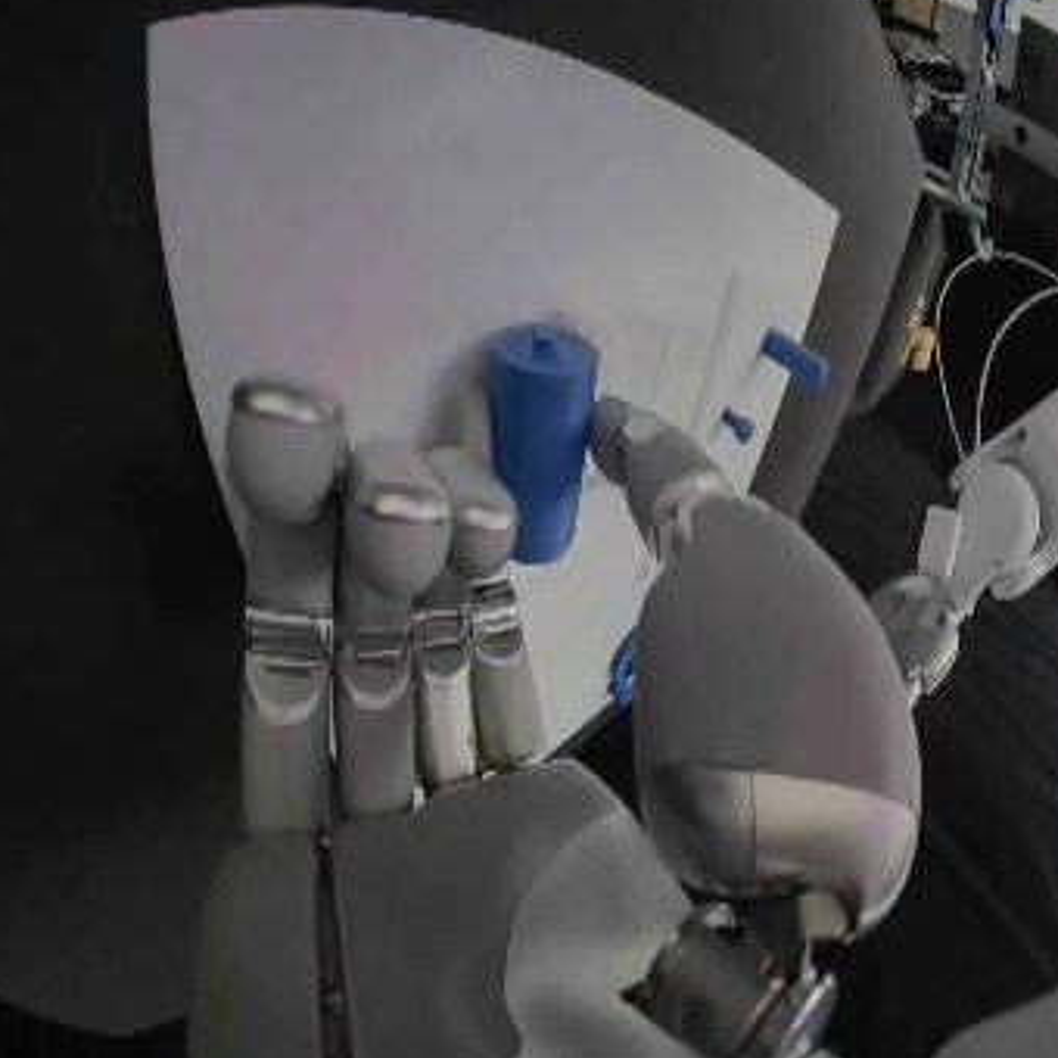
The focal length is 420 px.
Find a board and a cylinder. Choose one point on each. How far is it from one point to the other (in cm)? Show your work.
Board: pixel (402, 188), depth ≈ 8.5 cm
Cylinder: pixel (536, 434), depth ≈ 11.5 cm
Difference across the image ≈ 5.5 cm
Depth difference = 11.5 - 8.5 = 3.0 cm
Straight-line distance = √(difference across the image² + depth difference²) = √(5.5² + 3.0²) = 6.3 cm
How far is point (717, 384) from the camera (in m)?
0.212
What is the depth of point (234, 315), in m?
0.075
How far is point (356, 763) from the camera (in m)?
0.082
